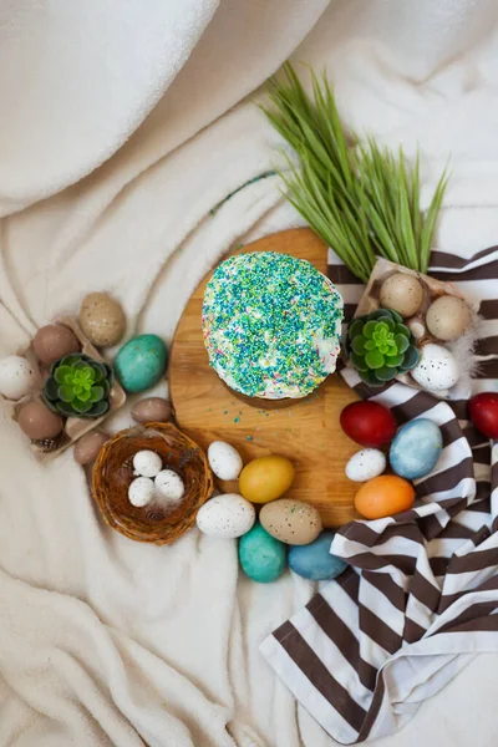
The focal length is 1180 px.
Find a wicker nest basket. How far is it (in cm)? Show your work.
Location: (122, 476)
Edge pixels: (125, 535), (176, 428)
Apparent size = sqrt((176 - 125)^2 + (535 - 428)^2) = 119 px
Actual size: about 11.4 cm
Distance from the camera = focal length * actual size / apparent size = 1180 * 11.4 / 119 = 113.0 cm
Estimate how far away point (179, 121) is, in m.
1.203
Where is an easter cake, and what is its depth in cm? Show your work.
Location: (272, 325)
Edge pixels: (242, 254), (300, 397)
Apparent size = sqrt((300 - 242)^2 + (397 - 254)^2) = 154 px
Actual size: about 13.5 cm
Distance from the camera = focal length * actual size / apparent size = 1180 * 13.5 / 154 = 103.4 cm
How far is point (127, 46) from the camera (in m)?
1.107
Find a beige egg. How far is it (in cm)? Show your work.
Location: (291, 521)
Edge pixels: (260, 512), (320, 529)
Apparent size = sqrt((320 - 260)^2 + (529 - 512)^2) = 62 px
Actual size: about 5.8 cm
Distance from the camera = focal length * actual size / apparent size = 1180 * 5.8 / 62 = 110.4 cm
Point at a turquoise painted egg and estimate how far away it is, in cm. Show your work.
Location: (262, 555)
Edge pixels: (250, 529), (273, 580)
Apparent size = sqrt((273 - 250)^2 + (580 - 529)^2) = 56 px
Actual size: about 5.3 cm
Distance from the camera = focal length * actual size / apparent size = 1180 * 5.3 / 56 = 111.7 cm
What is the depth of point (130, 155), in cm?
120.0
